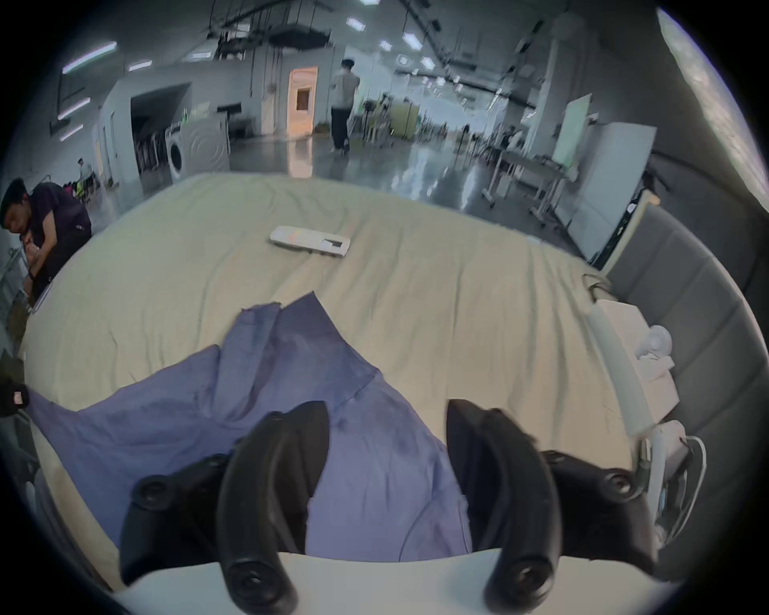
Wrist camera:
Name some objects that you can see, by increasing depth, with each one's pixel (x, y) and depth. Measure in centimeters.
- white remote control: [296, 238]; 40.9 cm
- grey desk: [550, 176]; 205.1 cm

